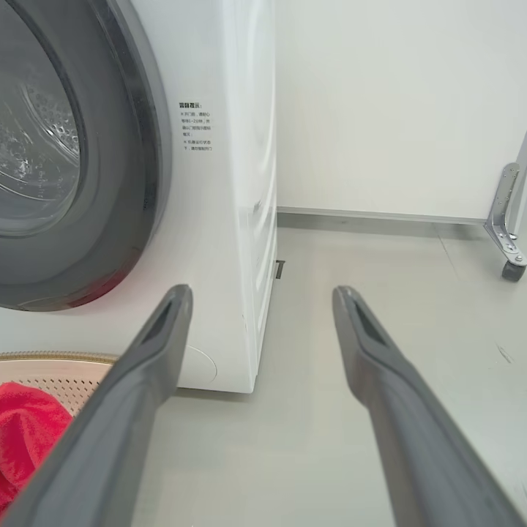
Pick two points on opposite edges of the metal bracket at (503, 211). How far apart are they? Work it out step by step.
True size ≈ 20.5 cm
Edge pixels: (500, 177), (508, 260)
Apparent size = sqrt((508 - 500)^2 + (260 - 177)^2) = 83 px
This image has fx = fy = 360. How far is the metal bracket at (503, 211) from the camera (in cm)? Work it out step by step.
Depth = focal length * true size / apparent size = 360 * 20.5 / 83 = 88.9 cm
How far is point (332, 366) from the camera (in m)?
0.645
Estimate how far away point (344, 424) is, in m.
0.553
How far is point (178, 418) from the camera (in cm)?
56.9
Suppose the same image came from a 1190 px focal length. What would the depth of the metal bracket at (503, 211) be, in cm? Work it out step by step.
Depth = focal length * true size / apparent size = 1190 * 20.5 / 83 = 293.9 cm
